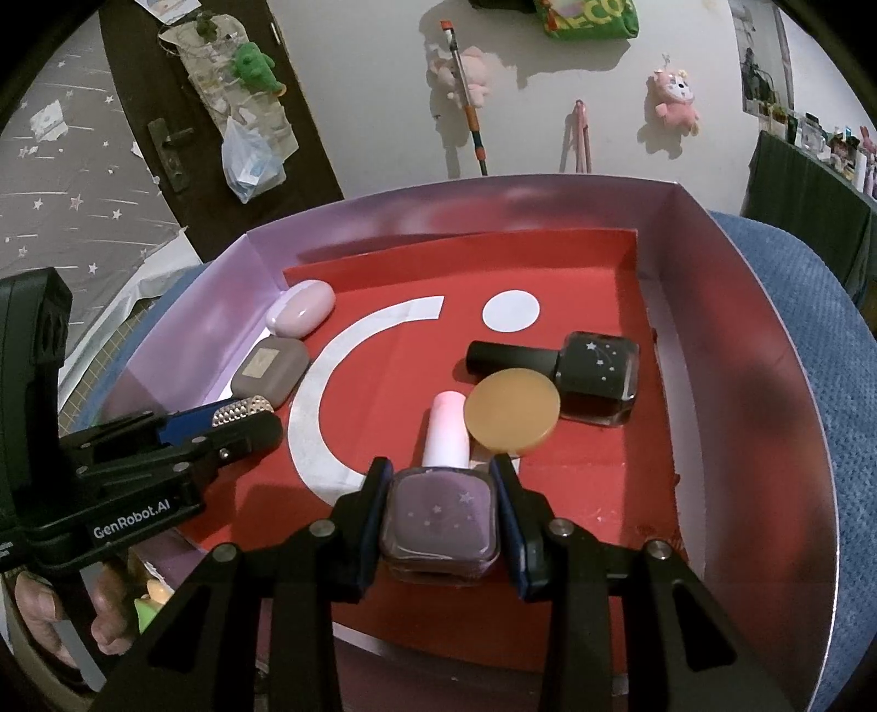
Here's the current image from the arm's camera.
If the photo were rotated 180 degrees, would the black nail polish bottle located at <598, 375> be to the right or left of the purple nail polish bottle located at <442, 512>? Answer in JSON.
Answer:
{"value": "left"}
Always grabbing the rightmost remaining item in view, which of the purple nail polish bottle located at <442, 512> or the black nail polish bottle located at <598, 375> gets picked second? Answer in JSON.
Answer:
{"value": "the purple nail polish bottle"}
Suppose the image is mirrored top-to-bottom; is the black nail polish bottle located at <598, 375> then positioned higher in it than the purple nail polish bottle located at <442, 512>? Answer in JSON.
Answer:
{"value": "no"}
